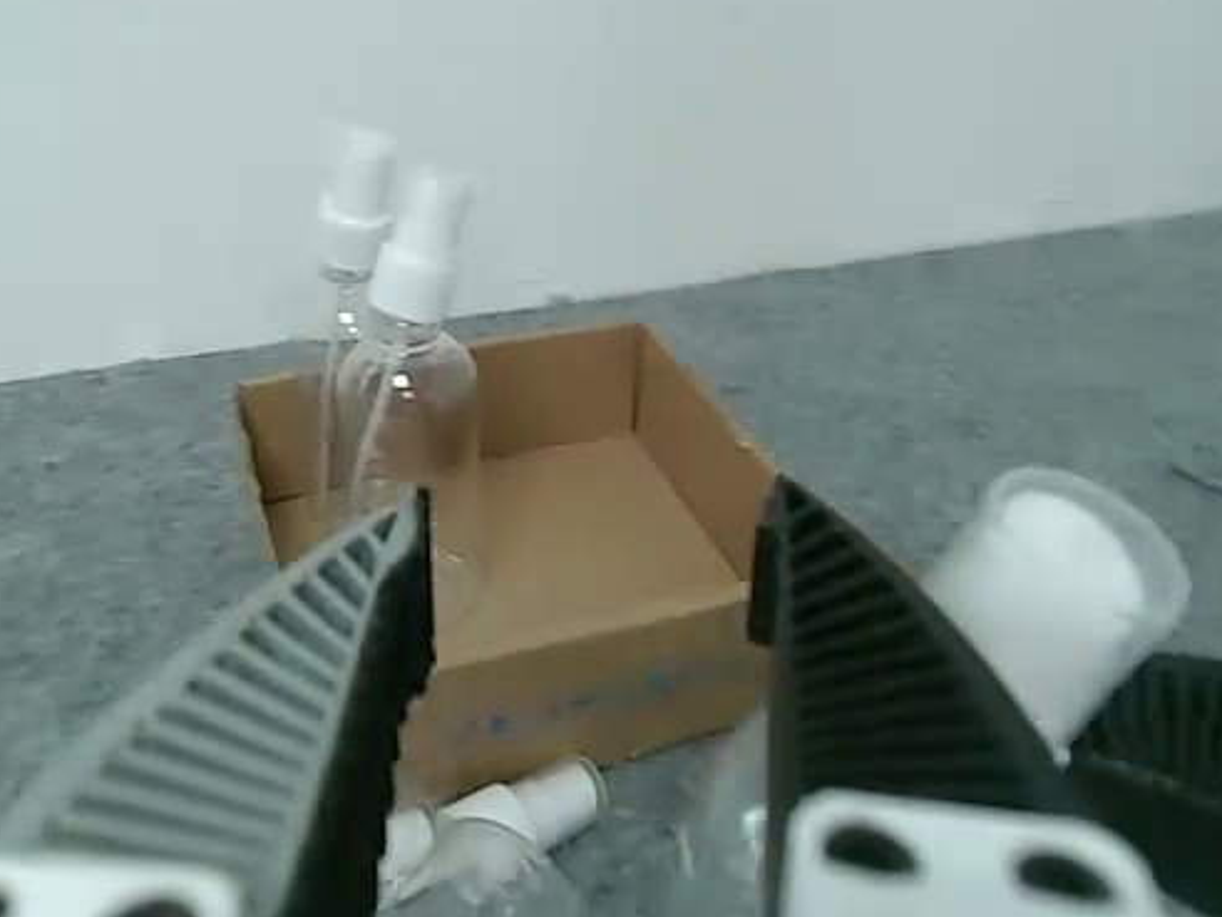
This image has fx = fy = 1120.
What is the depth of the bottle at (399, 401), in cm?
33.1
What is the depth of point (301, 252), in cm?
49.7
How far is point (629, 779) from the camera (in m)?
0.306
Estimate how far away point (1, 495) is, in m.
0.404
